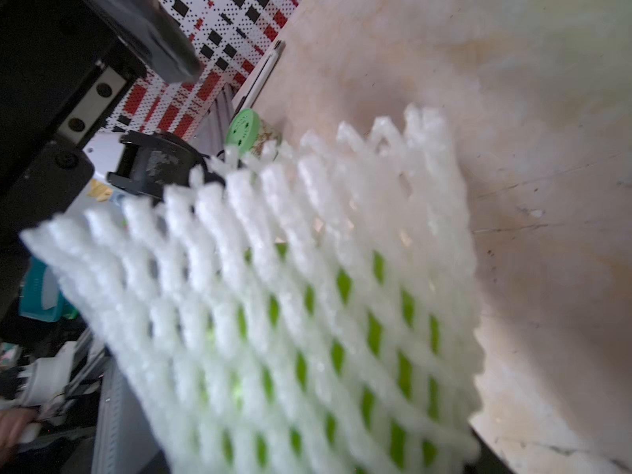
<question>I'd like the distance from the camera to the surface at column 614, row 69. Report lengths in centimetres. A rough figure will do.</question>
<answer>16 cm.</answer>
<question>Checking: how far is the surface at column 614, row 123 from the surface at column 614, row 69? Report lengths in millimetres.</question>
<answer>35 mm.</answer>
